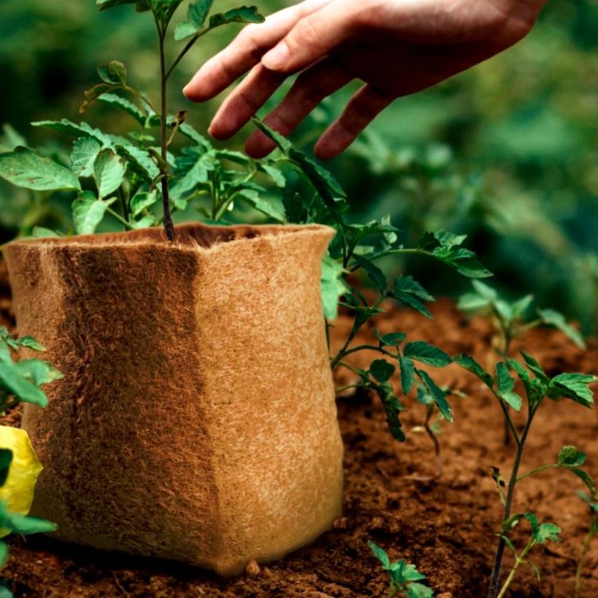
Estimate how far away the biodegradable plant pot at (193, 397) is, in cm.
113.6
